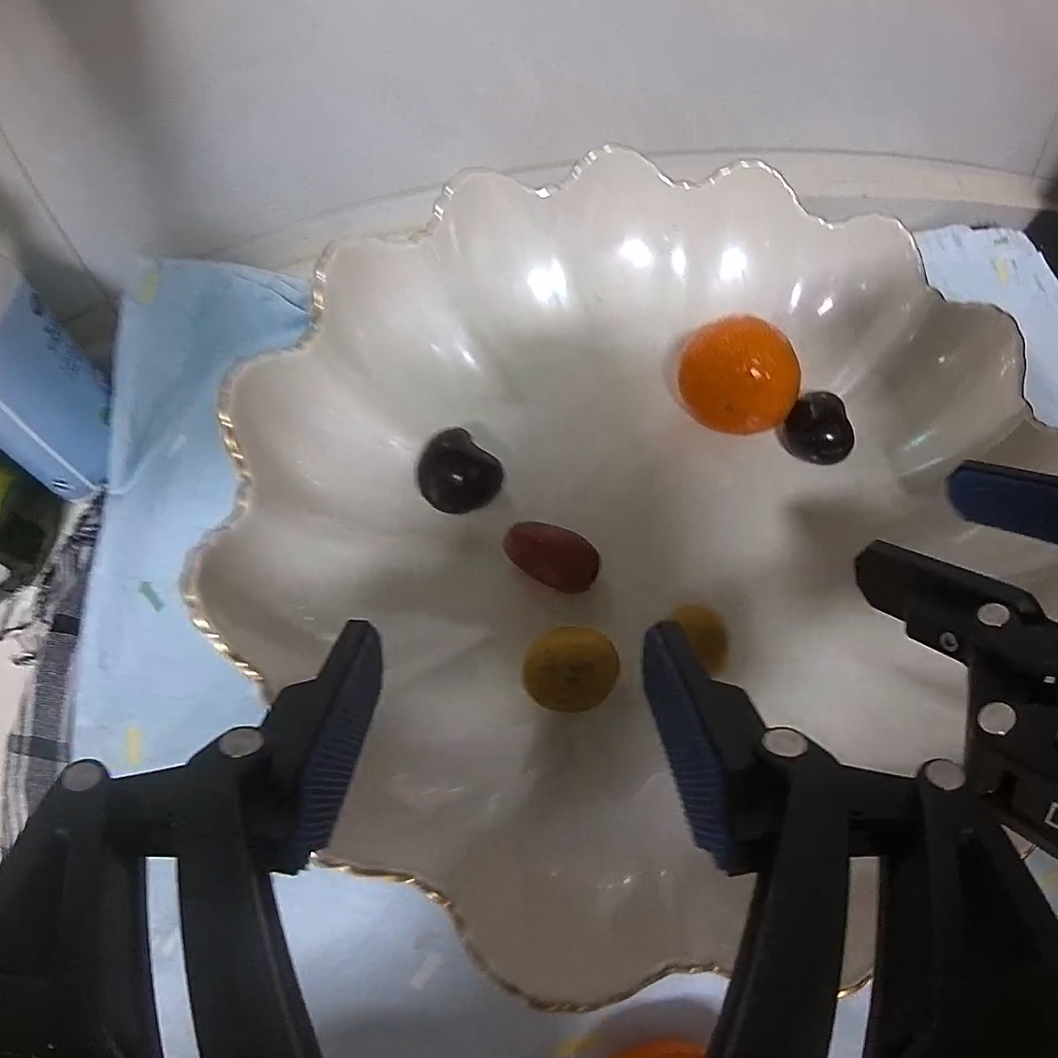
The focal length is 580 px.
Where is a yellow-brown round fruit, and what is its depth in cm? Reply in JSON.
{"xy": [573, 662], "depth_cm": 15.5}
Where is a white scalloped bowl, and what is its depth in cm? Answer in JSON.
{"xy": [531, 320], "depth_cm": 22.7}
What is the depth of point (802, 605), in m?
0.177
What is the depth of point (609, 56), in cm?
18.3
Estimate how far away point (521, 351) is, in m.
0.228
